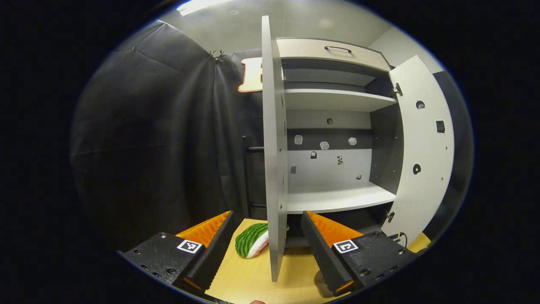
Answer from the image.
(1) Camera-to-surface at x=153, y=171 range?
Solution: 13.8 inches
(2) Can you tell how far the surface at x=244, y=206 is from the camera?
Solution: 32.6 inches
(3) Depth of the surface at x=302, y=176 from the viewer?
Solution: 26.2 inches
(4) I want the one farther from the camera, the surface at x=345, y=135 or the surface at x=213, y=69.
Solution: the surface at x=213, y=69
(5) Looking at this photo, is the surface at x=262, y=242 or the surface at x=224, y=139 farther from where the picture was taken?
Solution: the surface at x=224, y=139
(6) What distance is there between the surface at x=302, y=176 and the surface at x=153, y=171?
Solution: 26.3 inches
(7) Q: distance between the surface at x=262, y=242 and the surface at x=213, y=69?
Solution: 48.6 inches
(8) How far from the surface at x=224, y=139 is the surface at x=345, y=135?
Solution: 26.7 inches
